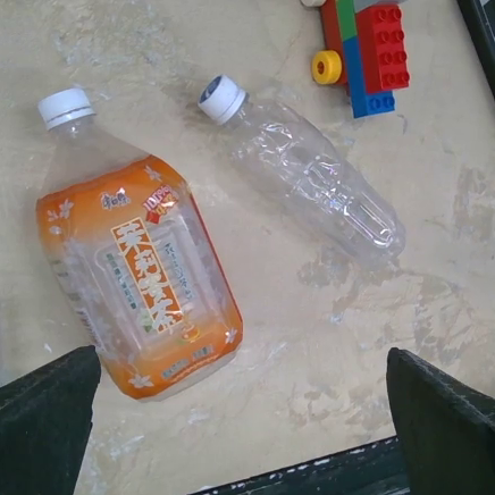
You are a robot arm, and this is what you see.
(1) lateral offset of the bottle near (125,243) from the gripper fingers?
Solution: 7.7 cm to the left
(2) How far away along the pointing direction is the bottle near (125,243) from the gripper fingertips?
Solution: 12.8 cm
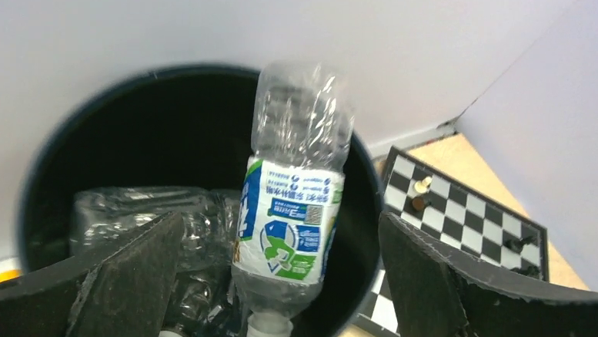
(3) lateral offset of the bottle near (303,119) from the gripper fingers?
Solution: 1.1 cm to the right
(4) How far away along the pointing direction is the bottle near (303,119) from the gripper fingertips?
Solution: 8.0 cm
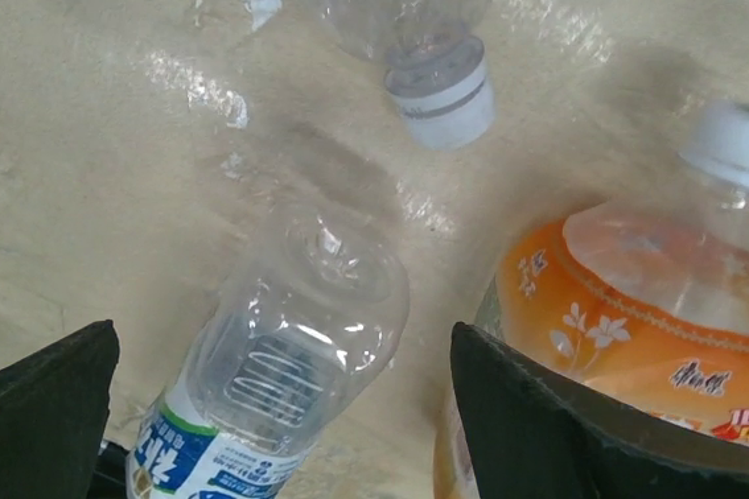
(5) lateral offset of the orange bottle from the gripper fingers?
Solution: 10.5 cm to the right
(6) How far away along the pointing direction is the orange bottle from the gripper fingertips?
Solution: 1.6 cm
